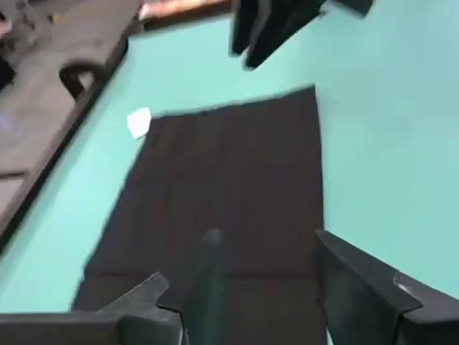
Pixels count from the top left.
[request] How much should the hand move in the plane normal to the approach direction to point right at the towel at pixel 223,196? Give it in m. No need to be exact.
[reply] left: 0.02 m; down: 0.07 m
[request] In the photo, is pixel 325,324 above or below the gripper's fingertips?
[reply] below
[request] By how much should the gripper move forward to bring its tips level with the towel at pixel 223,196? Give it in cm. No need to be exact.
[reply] 22 cm
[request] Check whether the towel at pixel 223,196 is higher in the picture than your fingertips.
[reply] yes
